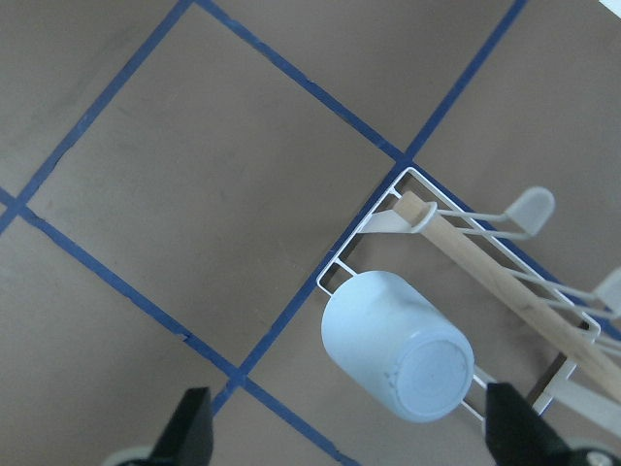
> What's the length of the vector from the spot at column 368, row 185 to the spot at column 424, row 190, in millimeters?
51 mm.
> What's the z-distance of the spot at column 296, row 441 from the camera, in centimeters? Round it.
39 cm.
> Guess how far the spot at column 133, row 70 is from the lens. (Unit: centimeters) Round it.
39 cm.
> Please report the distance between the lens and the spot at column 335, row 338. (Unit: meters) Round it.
0.29 m.
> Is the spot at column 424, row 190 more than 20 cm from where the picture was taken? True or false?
True.
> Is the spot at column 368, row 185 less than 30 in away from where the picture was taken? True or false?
True.
